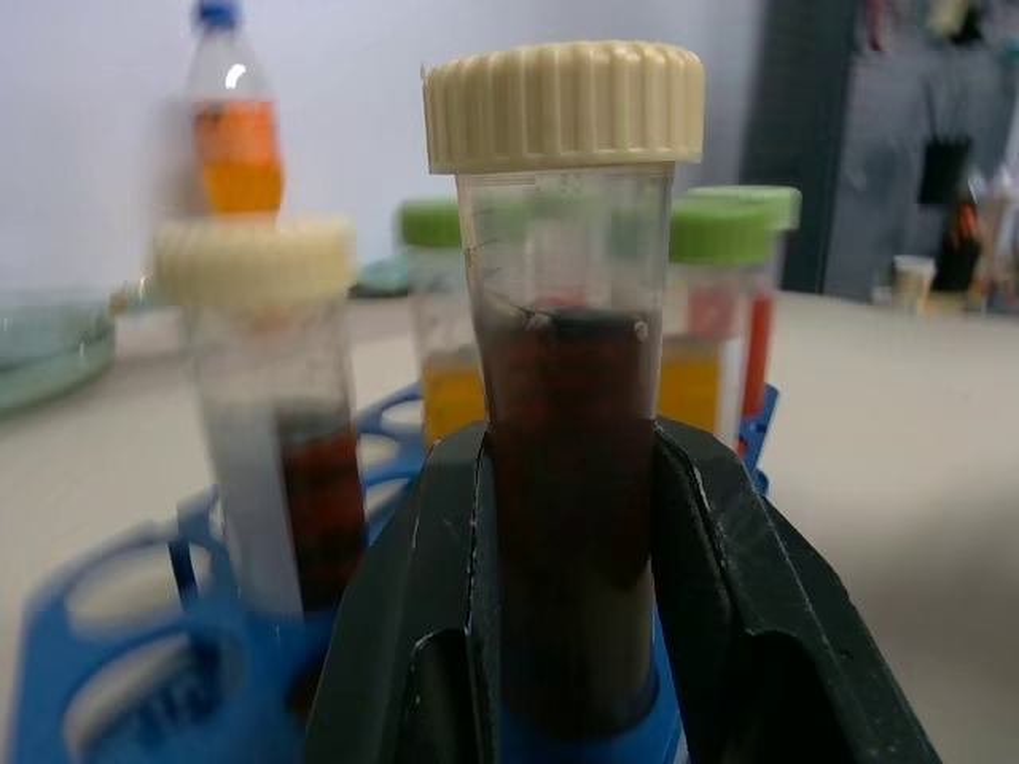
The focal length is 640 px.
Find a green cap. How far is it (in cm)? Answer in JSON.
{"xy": [430, 222], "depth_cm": 16.1}
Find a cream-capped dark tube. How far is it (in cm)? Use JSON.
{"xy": [561, 139], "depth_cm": 6.7}
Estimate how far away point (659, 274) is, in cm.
8.0
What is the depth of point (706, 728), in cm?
6.5
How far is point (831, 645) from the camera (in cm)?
5.6
